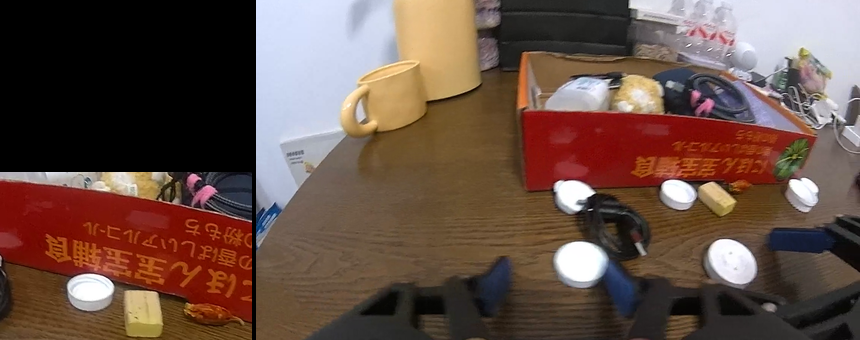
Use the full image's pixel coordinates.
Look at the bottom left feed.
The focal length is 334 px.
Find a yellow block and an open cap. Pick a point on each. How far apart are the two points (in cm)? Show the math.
Yellow block: at (143, 313), depth ~ 19.5 cm
Open cap: at (90, 292), depth ~ 21.5 cm
Gap in the image plane ~ 3.3 cm
Depth gap = 21.5 - 19.5 = 2.0 cm
Total distance = sqrt(gap in the image plane**2 + depth gap**2) = sqrt(3.3**2 + 2.0**2) = 3.9 cm
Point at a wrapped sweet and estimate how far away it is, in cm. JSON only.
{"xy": [209, 313], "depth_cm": 19.7}
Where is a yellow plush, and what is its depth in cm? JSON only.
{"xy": [131, 176], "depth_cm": 25.8}
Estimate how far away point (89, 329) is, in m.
0.201
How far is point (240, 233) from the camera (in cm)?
16.9
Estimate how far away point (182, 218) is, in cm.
17.9
